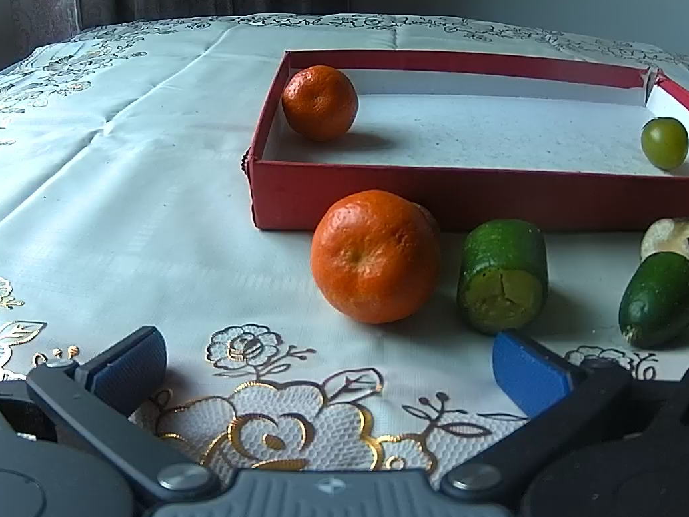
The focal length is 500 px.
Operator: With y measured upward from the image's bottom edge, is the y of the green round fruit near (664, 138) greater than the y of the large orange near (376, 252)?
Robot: Yes.
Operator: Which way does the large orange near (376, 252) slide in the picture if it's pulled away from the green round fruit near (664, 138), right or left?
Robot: Left.
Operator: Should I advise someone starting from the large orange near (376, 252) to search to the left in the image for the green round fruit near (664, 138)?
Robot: No.
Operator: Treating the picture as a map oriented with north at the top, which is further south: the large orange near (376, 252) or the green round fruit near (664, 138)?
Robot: The large orange.
